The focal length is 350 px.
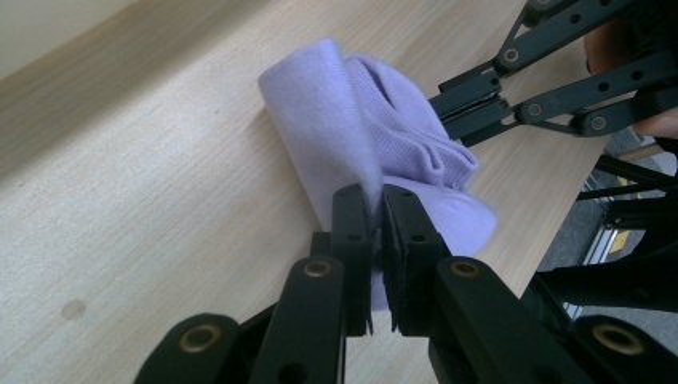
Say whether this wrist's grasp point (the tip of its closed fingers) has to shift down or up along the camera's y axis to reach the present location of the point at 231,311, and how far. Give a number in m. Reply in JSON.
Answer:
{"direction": "down", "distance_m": 0.039}

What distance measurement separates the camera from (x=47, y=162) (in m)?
0.12

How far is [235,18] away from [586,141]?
0.729ft

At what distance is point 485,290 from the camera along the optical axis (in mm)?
61

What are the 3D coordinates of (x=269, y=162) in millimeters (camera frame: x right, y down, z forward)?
(-28, -12, 143)

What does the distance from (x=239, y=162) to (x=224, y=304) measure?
0.06m

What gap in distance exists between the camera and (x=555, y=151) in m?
0.21

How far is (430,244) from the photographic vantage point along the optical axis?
73mm

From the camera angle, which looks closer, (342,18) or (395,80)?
(395,80)

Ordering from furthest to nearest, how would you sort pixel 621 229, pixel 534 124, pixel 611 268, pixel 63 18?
1. pixel 621 229
2. pixel 611 268
3. pixel 534 124
4. pixel 63 18

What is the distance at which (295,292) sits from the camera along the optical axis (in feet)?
0.20

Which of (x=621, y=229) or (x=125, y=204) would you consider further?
(x=621, y=229)

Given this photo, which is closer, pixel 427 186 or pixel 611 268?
pixel 427 186

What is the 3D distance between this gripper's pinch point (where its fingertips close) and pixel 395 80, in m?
0.04

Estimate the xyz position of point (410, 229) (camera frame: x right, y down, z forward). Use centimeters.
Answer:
(1.6, 0.9, 7.8)

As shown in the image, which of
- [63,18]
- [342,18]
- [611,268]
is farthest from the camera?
[611,268]

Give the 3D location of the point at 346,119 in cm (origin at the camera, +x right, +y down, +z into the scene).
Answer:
(0.2, -2.0, 9.7)

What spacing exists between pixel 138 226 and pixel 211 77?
6.4 cm

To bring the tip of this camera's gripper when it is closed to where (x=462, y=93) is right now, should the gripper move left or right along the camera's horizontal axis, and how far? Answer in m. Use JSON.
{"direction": "right", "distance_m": 0.041}

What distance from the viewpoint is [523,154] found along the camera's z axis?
20.0 centimetres

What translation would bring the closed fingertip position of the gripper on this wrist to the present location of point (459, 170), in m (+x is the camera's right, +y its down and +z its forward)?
(0.031, -0.014, 0.005)

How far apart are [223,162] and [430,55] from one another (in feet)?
0.40

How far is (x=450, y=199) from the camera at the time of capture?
0.11 meters

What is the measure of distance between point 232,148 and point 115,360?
0.08 metres

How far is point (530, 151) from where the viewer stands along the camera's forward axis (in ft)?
0.66

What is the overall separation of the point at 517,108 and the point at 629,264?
38.6cm

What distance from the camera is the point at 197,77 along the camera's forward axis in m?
0.14
